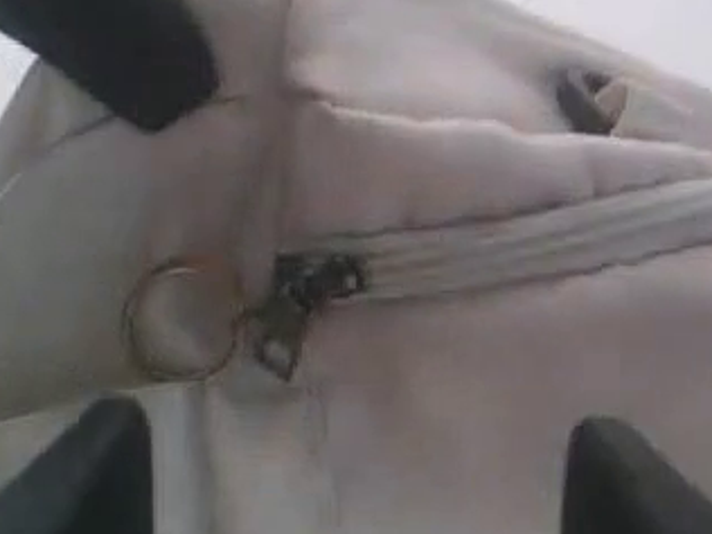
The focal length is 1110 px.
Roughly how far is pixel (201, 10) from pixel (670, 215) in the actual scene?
Roughly 11.5 centimetres in a straight line.
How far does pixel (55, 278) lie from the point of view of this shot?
The camera is 25.8 centimetres from pixel (55, 278).
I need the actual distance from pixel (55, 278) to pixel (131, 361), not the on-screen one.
Around 2.7 centimetres, point to point.
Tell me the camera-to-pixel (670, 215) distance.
I'd say 25.1 centimetres.
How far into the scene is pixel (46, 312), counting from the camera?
Estimated at 25.9 centimetres.
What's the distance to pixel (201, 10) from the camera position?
Maybe 24.5 centimetres.
